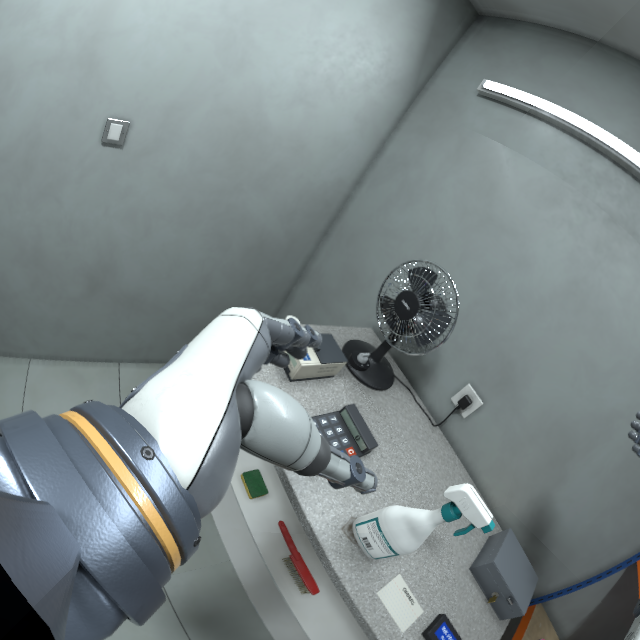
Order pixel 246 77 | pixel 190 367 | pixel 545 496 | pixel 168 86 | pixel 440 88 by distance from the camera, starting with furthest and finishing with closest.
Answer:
pixel 440 88 > pixel 246 77 > pixel 168 86 > pixel 545 496 > pixel 190 367

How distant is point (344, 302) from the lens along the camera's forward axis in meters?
1.221

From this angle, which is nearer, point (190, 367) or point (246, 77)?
point (190, 367)

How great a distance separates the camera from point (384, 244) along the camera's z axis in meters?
1.063

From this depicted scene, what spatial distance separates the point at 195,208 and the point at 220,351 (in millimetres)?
1059

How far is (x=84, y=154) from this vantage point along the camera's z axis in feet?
1.818

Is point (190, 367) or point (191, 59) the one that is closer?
point (190, 367)

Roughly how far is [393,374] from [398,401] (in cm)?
10.3

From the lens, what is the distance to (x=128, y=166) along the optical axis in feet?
2.240

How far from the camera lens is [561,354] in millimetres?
549

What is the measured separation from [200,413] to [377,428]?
2.292 feet

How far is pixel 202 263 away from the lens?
114.5 cm

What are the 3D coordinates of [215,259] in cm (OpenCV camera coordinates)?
(-47.7, -27.6, 116.4)

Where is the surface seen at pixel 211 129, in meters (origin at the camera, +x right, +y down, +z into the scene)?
(-0.379, -0.665, 0.740)

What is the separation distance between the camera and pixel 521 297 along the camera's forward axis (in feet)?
2.147

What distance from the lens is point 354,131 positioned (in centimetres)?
96.6

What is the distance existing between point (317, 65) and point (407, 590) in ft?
5.059

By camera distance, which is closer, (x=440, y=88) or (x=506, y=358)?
(x=506, y=358)

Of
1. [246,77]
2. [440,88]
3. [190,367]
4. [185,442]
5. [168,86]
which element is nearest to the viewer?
[185,442]

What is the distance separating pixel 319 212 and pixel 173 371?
1262 millimetres

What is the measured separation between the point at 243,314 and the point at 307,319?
129.1cm

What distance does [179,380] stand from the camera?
7.7 cm

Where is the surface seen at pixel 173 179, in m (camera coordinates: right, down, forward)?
(-0.537, -0.515, 0.811)
